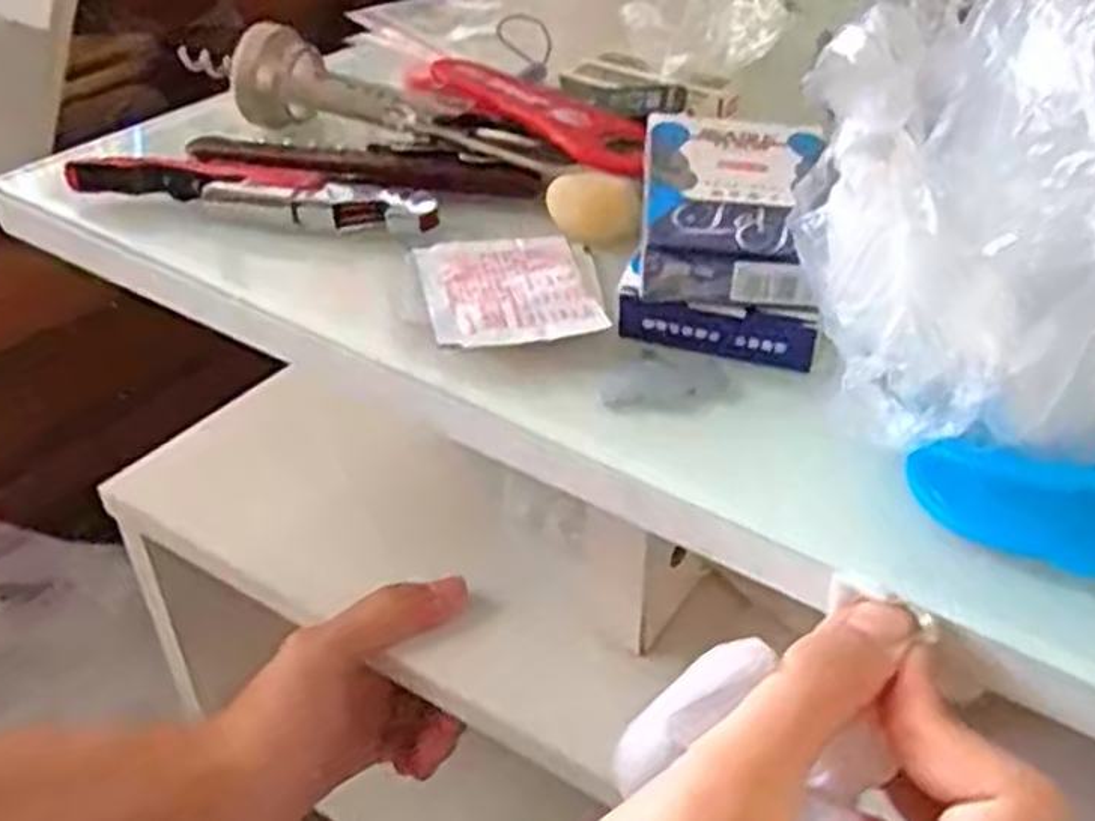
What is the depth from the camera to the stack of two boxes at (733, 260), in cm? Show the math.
Edge pixels: (720, 119), (721, 358)
Physical size parallel to the image plane ≈ 7.4 cm
Size in pixels = √((721 - 720)² + (358 - 119)²) = 239 px
Focal length ≈ 1050 px
Depth = focal length · physical size / size in pixels = 1050 · 7.4 / 239 = 32.5 cm
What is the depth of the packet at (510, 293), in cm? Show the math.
Edge pixels: (423, 297), (600, 287)
Physical size parallel to the image plane ≈ 5.4 cm
Size in pixels = √((600 - 423)² + (297 - 287)²) = 177 px
Depth = focal length · physical size / size in pixels = 1050 · 5.4 / 177 = 32.0 cm
